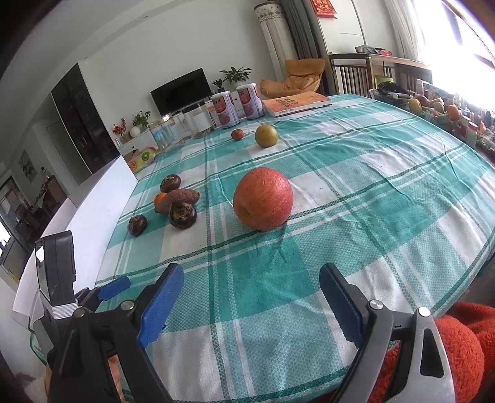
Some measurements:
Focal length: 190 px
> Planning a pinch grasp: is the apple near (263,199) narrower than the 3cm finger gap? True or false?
False
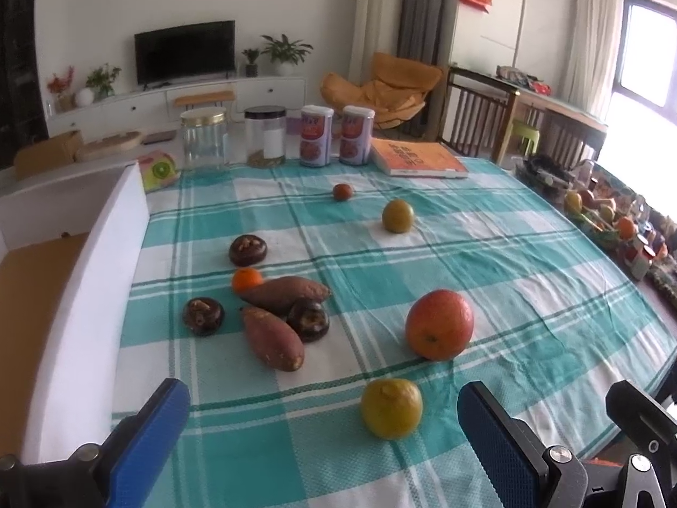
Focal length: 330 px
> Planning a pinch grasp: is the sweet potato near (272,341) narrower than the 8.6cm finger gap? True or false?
True
